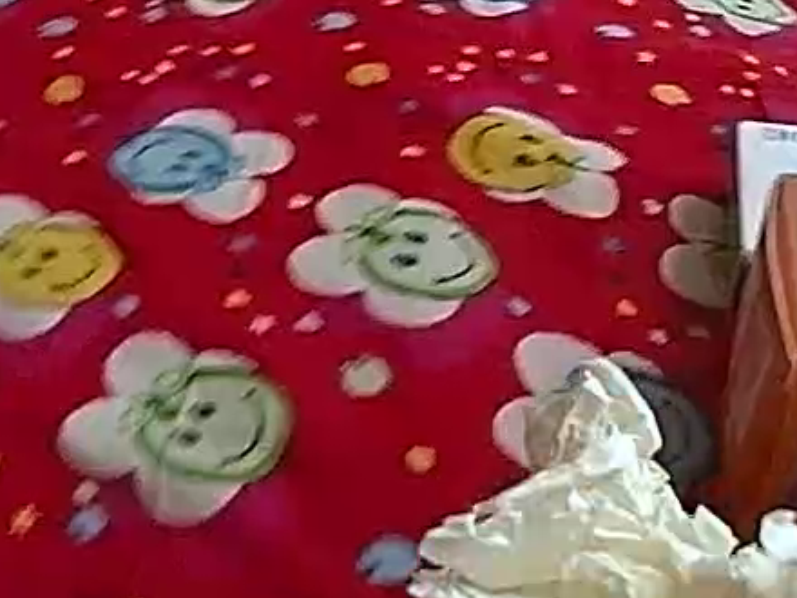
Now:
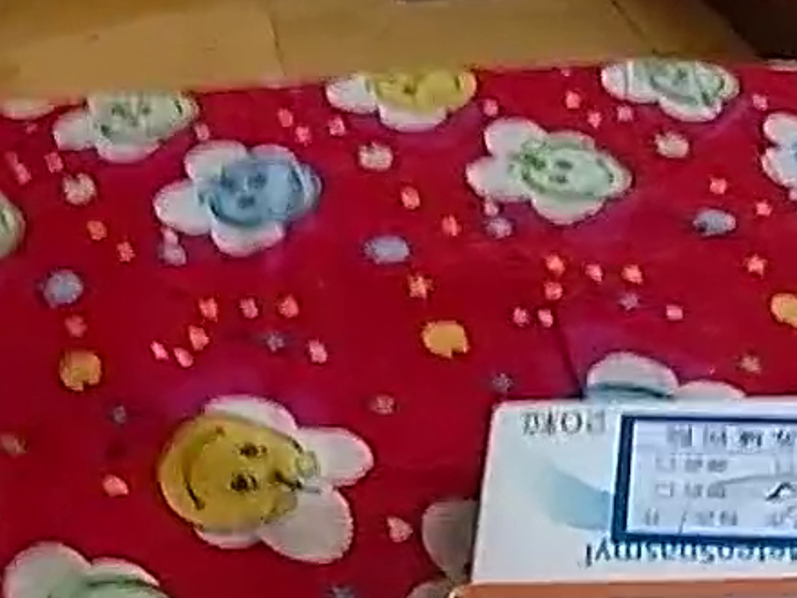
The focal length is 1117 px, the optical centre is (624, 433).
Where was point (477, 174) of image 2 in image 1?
out of view
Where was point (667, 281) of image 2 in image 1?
out of view
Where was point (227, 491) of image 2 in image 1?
[510, 164]
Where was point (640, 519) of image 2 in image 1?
out of view
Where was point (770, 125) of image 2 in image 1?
out of view
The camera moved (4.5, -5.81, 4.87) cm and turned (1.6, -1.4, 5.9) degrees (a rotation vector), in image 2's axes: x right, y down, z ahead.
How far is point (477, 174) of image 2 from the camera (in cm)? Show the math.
In image 1: out of view, so can't triangulate
Estimated depth ≈ 25.7 cm
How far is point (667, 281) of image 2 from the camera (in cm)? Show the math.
In image 1: out of view, so can't triangulate
Estimated depth ≈ 23.8 cm
